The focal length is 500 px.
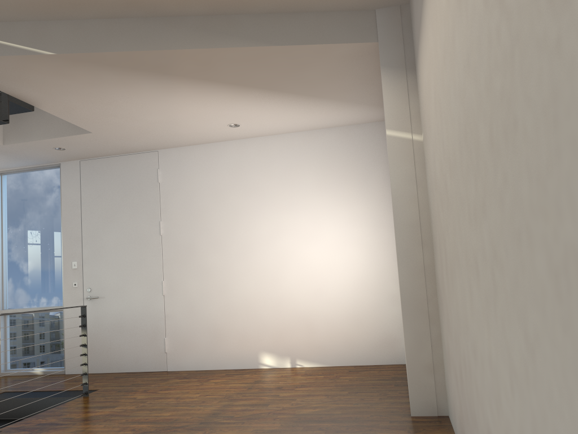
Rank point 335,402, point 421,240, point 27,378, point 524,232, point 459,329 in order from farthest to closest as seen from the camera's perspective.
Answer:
point 27,378
point 335,402
point 421,240
point 459,329
point 524,232

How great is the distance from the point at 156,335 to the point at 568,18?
4.81 meters

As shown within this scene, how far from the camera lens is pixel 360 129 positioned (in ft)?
15.3

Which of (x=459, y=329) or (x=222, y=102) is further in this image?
(x=222, y=102)

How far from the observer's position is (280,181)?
478 cm

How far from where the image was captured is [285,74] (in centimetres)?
341

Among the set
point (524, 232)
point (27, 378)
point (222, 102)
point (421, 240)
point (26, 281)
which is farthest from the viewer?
point (26, 281)

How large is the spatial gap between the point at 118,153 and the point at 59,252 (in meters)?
1.24

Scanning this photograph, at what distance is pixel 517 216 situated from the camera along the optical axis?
872mm

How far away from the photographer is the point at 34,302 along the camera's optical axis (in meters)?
5.31

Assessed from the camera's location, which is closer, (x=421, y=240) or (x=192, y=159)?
(x=421, y=240)

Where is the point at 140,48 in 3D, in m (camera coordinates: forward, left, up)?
(2.94, 0.87, 1.06)

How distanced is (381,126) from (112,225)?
2846 mm

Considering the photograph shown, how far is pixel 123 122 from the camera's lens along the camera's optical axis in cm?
417

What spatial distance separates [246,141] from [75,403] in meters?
2.71

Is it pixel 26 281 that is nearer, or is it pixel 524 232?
pixel 524 232

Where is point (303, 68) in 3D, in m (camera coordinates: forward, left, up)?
(3.34, -0.10, 1.08)

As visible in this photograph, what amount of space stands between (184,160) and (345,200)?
1.66 metres

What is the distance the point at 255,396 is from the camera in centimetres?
355

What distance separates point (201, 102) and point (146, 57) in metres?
0.83

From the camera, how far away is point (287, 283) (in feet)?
15.4

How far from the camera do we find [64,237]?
522 cm

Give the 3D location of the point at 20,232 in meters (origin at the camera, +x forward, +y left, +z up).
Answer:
(5.42, 2.91, -0.03)
